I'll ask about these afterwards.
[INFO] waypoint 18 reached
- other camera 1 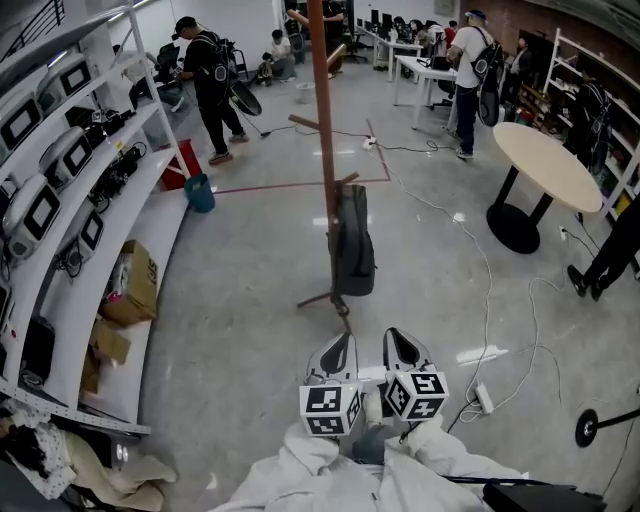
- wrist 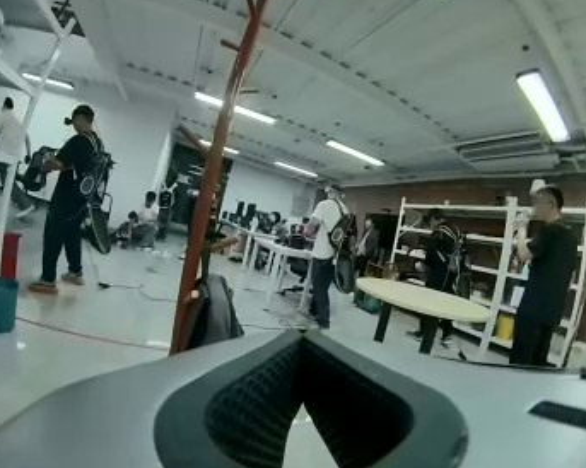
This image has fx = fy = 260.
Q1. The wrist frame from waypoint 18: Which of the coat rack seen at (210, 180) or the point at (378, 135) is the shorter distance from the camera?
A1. The coat rack seen at (210, 180)

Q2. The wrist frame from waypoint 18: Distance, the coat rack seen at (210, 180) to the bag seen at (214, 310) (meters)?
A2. 0.25 metres

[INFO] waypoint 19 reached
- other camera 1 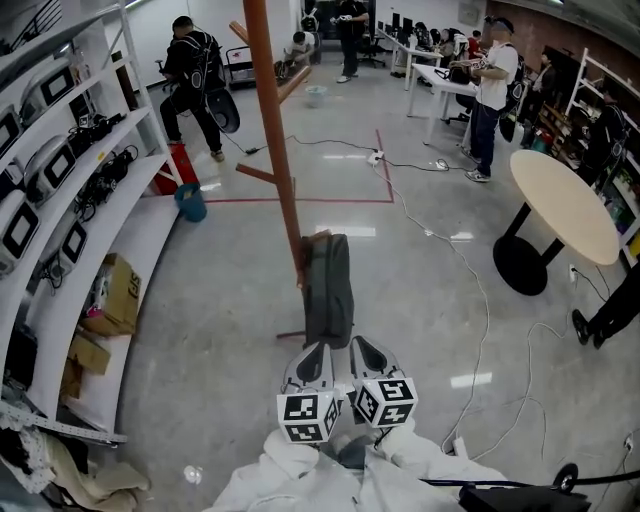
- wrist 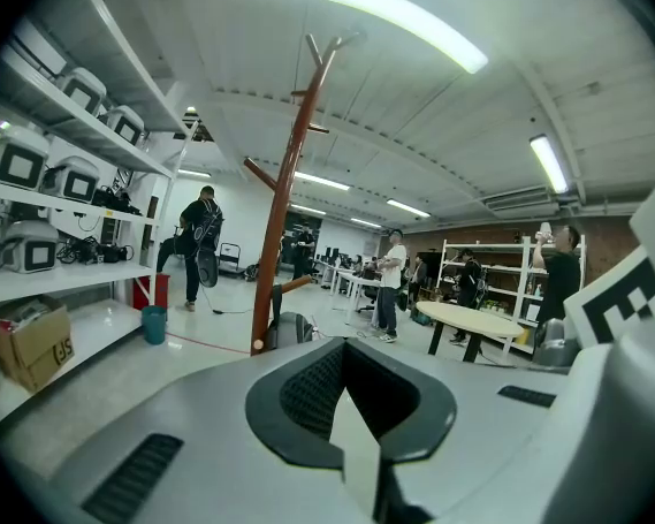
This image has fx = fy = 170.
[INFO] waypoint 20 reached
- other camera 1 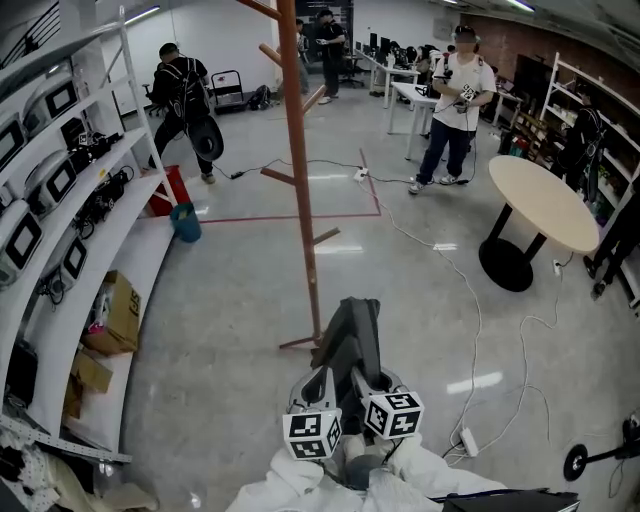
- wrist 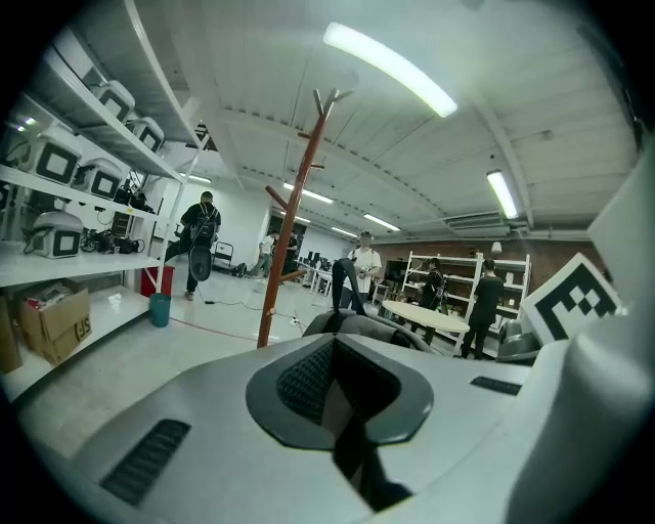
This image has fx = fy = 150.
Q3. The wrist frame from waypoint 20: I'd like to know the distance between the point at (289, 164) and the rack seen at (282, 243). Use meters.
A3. 3.34 metres

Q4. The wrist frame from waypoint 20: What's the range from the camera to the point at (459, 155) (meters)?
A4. 1.46 metres

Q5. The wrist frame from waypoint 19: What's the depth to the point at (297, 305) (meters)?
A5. 3.13 metres

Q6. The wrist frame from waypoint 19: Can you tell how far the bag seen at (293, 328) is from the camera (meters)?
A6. 0.32 metres

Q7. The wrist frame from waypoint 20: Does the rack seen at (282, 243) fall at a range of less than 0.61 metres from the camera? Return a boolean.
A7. True

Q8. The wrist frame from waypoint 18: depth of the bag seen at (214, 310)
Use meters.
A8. 0.45 metres

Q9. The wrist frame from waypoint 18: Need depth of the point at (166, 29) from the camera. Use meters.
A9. 2.24 metres

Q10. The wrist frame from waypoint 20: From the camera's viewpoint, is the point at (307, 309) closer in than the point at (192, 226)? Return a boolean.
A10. False

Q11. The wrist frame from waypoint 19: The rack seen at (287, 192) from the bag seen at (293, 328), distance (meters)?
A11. 0.26 metres

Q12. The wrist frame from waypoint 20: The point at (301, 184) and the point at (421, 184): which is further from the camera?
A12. The point at (421, 184)

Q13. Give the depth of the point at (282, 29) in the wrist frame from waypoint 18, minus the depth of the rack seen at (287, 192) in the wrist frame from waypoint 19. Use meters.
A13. 1.74 metres

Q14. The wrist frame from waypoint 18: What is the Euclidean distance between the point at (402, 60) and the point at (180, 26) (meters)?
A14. 2.42 metres

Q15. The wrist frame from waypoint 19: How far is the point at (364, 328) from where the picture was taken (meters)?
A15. 2.54 metres

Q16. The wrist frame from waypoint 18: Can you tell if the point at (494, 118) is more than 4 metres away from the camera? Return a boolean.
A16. False

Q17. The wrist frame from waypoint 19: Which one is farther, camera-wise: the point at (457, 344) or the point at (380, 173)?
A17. The point at (380, 173)

